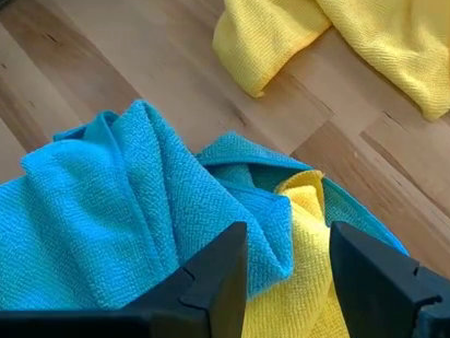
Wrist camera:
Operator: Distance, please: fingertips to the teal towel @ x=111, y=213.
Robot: 0.099 meters
